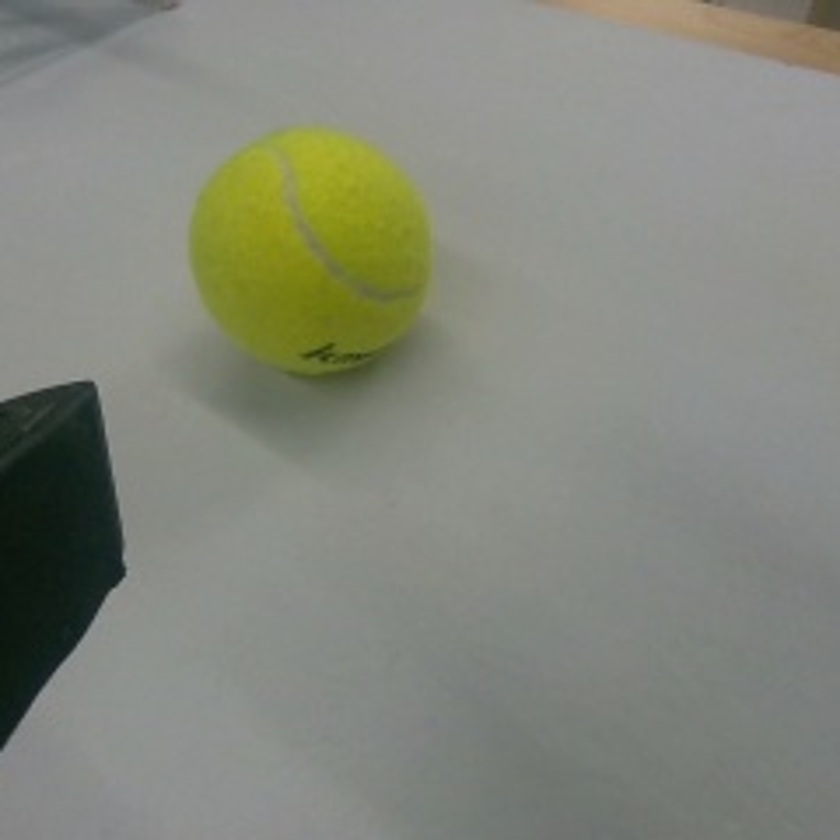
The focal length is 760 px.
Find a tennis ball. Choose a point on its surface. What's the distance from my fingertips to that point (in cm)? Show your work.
Where the fingertips would meet: pixel (496, 463), depth ≈ 11.2 cm
Tennis ball: pixel (309, 239), depth ≈ 18.4 cm
Ahead = object depth − fingertip depth = 18.4 − 11.2 = 7.2 cm
Right of the fingertips ≈ -3.9 cm
Down from the fingertips ≈ -5.0 cm
Straight-line distance = √(ahead² + right² + down²) = √(7.2² + (-3.9)² + (-5.0)²) = 9.6 cm
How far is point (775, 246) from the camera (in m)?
0.26
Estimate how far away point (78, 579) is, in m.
0.08
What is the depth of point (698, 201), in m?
0.28
